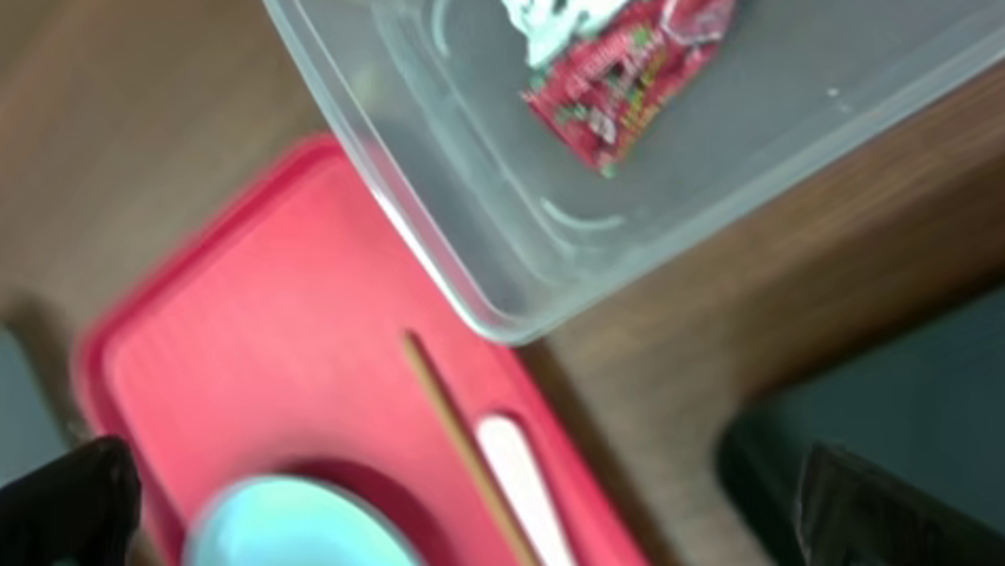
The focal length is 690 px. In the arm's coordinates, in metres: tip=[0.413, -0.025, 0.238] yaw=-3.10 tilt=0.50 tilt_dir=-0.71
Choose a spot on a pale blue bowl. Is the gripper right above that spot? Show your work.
Pale blue bowl: at (295, 543)
Where the gripper would land: (632, 285)
Error right in the image ≈ -0.214 m
Error up in the image ≈ -0.196 m
Image right, in the arm's axes = (cos(yaw), sin(yaw)) = (cos(-3.10), sin(-3.10)) = (-0.999, -0.042)
Image up, in the arm's axes = (-sin(yaw), cos(yaw)) = (0.042, -0.999)
Move = error right * image right + error up * image up = -0.214 * (-0.999, -0.042) + (-0.196) * (0.042, -0.999) = (0.206, 0.205) m
Target = tip + move = (0.413, -0.025) + (0.206, 0.205) = (0.619, 0.180) m
Distance to move = sqrt(0.206^2 + 0.205^2) = 0.291 m
Lined up (within 0.02 m)? 0.291 >= 0.02, so no
